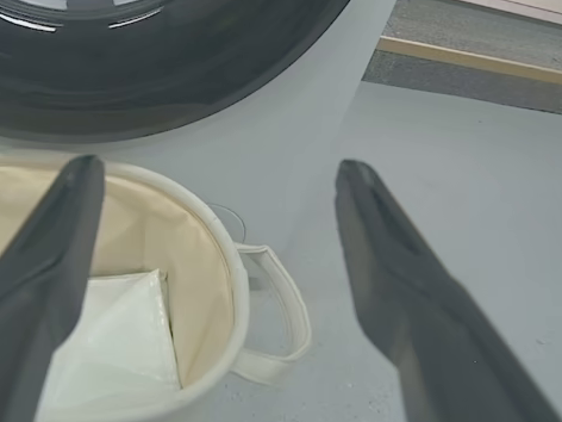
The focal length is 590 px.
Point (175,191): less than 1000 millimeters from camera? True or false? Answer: True.
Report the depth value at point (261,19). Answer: 455 millimeters.
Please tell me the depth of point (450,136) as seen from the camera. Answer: 1221 millimeters.
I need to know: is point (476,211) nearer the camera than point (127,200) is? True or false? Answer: False.
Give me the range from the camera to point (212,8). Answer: 451 millimeters.
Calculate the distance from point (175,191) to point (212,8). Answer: 170 millimeters.
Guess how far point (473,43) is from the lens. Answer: 1375 millimeters.
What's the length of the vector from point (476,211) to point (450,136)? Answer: 231 millimeters.
